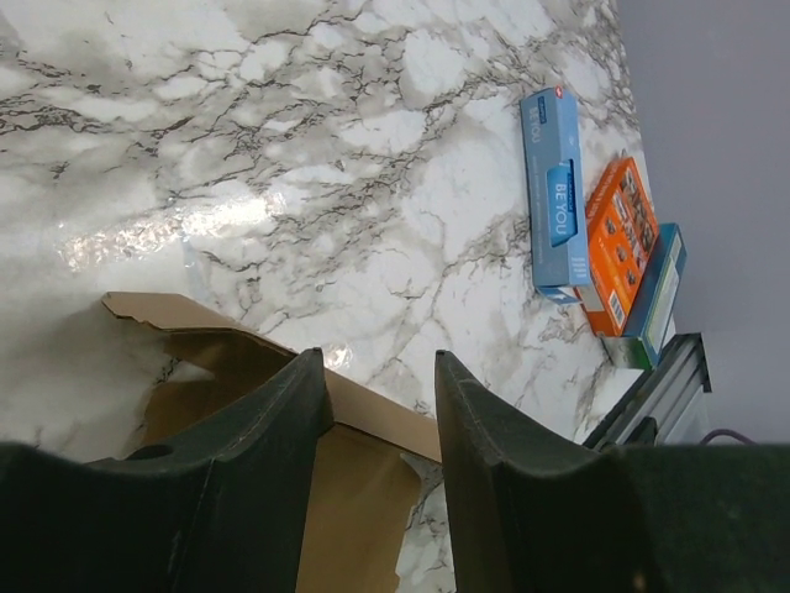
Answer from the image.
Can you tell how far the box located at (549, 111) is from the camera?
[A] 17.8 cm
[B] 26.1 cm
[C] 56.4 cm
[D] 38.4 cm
[D]
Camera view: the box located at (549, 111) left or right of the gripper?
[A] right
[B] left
[A]
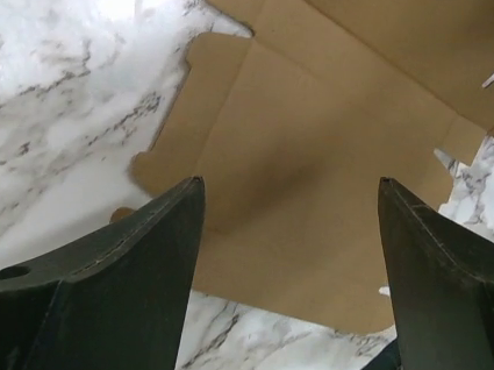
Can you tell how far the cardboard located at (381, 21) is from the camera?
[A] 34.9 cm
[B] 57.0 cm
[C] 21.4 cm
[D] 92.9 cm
[C]
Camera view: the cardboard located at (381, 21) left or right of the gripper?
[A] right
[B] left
[A]
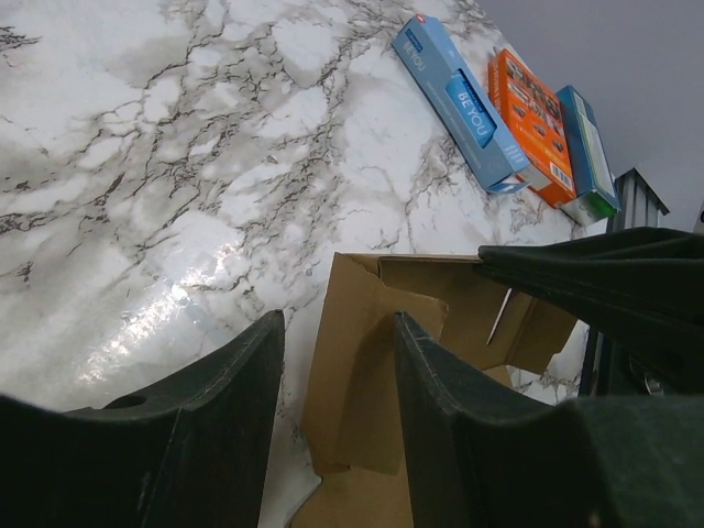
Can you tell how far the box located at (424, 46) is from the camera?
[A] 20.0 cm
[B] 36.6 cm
[B]
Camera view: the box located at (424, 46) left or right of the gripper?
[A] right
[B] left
[A]
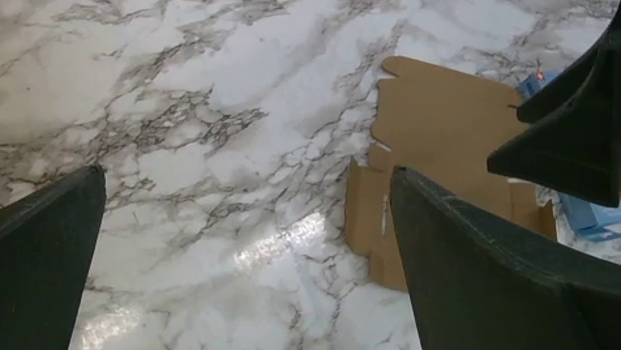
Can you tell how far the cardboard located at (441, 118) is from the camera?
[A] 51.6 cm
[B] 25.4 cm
[A]
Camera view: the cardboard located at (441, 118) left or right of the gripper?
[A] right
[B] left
[A]
